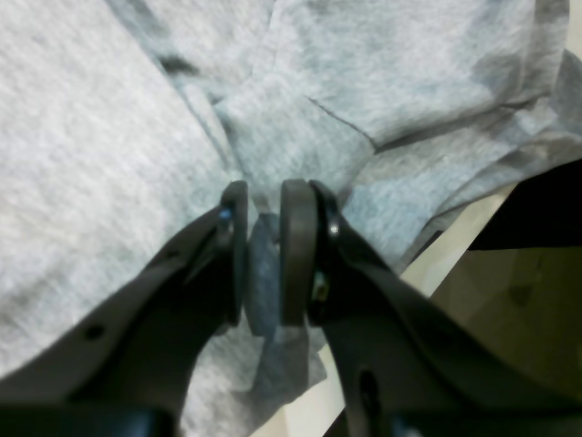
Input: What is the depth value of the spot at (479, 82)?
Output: Approximately 6.4 inches.
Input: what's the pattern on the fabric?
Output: mottled heather grey
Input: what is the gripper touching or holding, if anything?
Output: looks like it's at the grey cloth, can't tell if it's gripped
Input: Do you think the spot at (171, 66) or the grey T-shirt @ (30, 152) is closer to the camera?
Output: The grey T-shirt @ (30, 152).
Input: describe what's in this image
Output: A black two-fingered gripper is positioned over a crumpled heather grey piece of clothing lying on a light surface, with a dark area at the right.
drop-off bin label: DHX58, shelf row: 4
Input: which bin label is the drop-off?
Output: DHX58
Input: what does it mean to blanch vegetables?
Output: boil briefly, then cool in ice water
